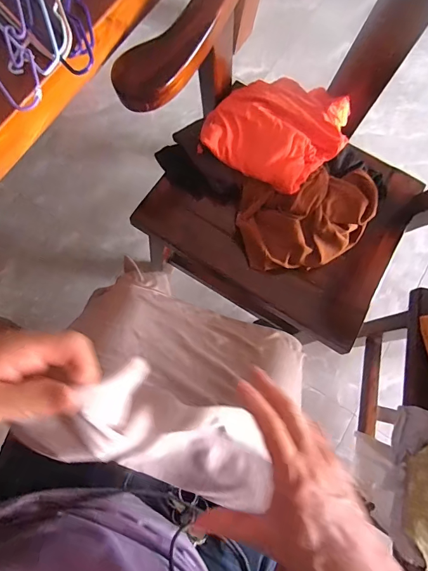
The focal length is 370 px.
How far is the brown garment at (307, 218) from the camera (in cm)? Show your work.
Edge pixels: (235, 216), (374, 216)
True size ≈ 25.9 cm
Apparent size = 374 - 235 = 139 px
Depth = focal length × true size / apparent size = 370 × 25.9 / 139 = 68.9 cm
